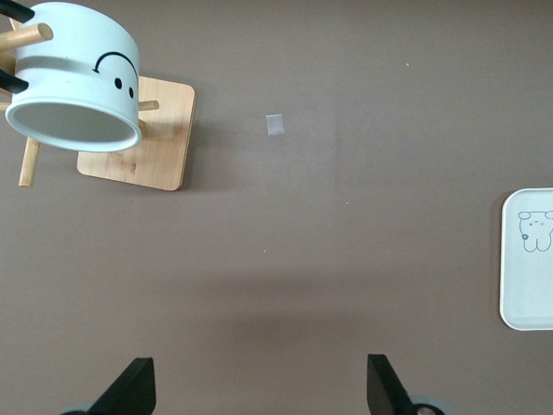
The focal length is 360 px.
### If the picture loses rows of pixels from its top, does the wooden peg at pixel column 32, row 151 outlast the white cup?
yes

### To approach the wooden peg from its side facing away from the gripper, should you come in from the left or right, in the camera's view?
left

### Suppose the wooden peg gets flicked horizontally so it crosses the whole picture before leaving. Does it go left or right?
right

